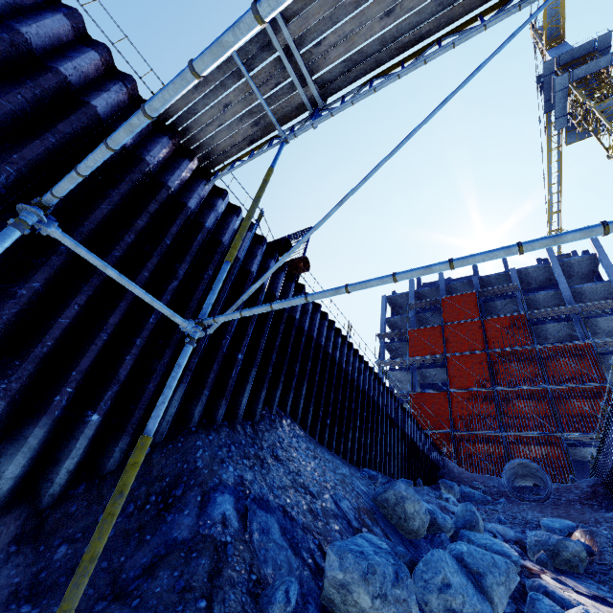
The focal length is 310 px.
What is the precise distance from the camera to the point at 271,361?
7328mm

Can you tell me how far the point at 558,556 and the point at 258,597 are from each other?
10281 mm

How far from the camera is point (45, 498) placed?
3.50 m

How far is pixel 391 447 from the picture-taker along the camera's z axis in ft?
42.3

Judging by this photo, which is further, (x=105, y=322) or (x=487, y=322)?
(x=487, y=322)

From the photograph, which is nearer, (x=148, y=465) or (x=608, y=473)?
(x=148, y=465)

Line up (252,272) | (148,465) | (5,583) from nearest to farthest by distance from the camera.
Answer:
(5,583) < (148,465) < (252,272)

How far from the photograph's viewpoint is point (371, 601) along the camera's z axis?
118 inches

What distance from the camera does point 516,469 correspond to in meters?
17.9

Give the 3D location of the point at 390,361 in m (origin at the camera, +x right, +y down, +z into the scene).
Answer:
(9.94, 6.53, 36.34)

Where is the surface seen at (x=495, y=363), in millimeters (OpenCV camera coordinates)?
(18410, 5546, 29828)

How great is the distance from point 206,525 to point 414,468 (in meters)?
14.2

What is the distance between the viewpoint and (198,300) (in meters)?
5.89

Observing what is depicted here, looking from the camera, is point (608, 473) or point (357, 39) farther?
point (608, 473)

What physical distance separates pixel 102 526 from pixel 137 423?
2.71 m

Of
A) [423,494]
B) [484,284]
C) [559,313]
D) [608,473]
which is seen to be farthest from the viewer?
[484,284]

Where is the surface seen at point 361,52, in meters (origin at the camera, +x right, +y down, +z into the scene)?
(0.84, -3.88, 4.68)

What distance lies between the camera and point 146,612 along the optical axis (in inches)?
105

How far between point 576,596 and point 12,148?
13.2 m

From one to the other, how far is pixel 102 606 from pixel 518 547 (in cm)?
1302

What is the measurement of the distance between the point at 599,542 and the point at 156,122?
16983 millimetres

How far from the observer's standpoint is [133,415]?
176 inches

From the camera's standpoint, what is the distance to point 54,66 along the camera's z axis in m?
4.48
